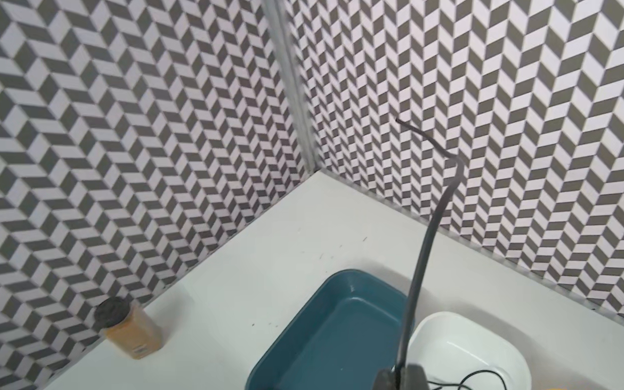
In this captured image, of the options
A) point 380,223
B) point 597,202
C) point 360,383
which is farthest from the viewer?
point 380,223

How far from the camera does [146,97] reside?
0.624 meters

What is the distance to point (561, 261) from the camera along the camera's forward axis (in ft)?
1.660

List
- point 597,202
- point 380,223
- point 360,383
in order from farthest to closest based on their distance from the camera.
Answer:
1. point 380,223
2. point 360,383
3. point 597,202

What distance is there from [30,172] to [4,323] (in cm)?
22.5

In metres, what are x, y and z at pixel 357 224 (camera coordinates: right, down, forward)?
(0.109, 0.063, 0.748)

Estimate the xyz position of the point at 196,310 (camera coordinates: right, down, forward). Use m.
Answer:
(-0.203, 0.202, 0.685)

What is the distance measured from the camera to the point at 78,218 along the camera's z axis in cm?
62.5

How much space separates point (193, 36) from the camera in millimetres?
633

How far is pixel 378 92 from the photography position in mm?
622

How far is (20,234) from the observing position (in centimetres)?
58.7

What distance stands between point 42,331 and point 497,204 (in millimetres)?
783

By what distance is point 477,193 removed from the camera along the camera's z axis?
572 millimetres

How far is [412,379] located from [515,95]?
474 millimetres

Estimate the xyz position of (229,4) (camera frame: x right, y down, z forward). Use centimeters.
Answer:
(-13.7, -32.3, 65.3)

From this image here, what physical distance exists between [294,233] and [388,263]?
0.234 metres

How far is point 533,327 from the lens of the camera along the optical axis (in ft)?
1.619

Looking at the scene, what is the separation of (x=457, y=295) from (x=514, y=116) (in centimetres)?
31.0

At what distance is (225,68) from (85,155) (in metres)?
0.263

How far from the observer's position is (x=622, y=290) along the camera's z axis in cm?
44.8

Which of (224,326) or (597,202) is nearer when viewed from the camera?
(597,202)

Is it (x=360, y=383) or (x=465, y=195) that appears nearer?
(x=360, y=383)

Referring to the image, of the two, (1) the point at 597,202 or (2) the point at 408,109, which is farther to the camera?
(2) the point at 408,109
